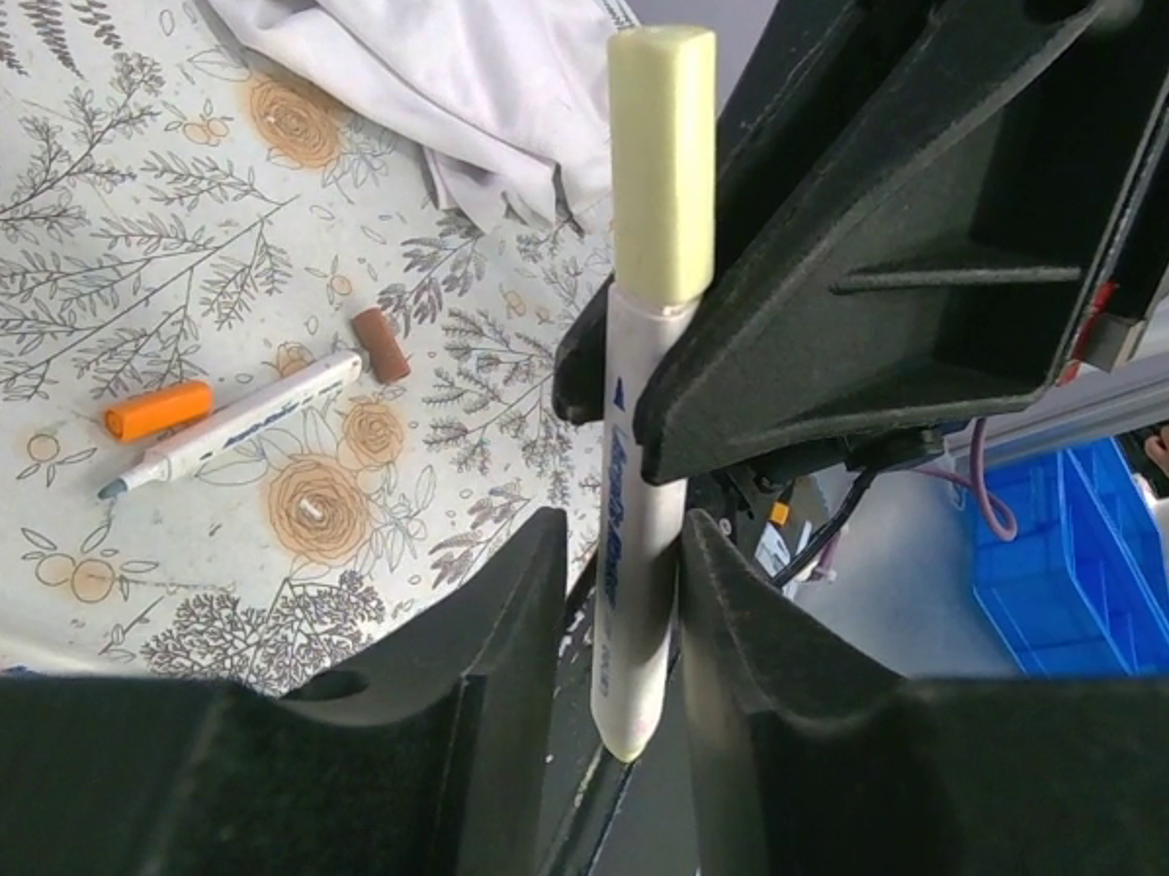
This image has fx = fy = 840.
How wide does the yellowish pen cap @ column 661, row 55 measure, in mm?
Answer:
Roughly 12 millimetres.
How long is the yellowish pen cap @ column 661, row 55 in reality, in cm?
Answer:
3.1 centimetres.
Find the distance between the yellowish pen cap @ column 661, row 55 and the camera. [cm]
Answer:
Roughly 8.9 centimetres.
